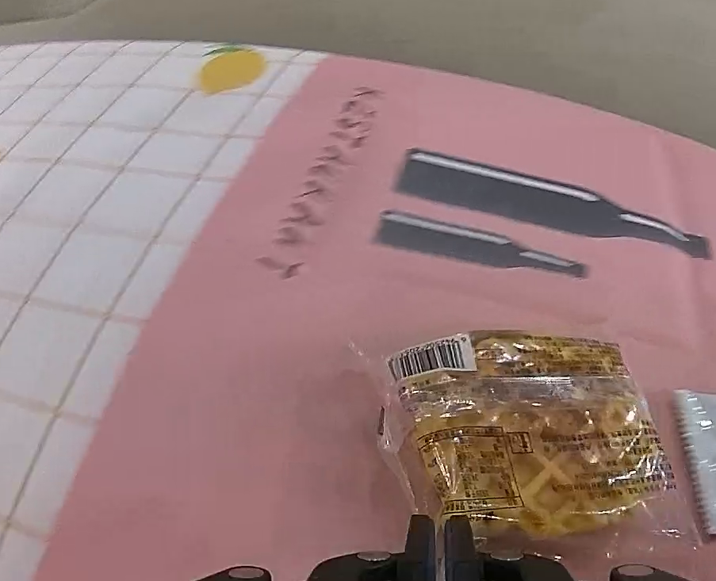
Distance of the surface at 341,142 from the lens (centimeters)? In this image, the depth of the surface at 341,142 is roughly 32.6 cm.
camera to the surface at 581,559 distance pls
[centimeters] The surface at 581,559 has a depth from the camera of 17.2 cm.
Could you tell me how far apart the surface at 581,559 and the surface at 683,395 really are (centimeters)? The actual distance between the surface at 581,559 and the surface at 683,395 is close to 9.3 cm.
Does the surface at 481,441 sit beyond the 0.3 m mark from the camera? no
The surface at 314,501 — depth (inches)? The surface at 314,501 has a depth from the camera of 7.5 in.
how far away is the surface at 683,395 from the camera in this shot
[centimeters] The estimated depth of the surface at 683,395 from the camera is 22.0 cm.
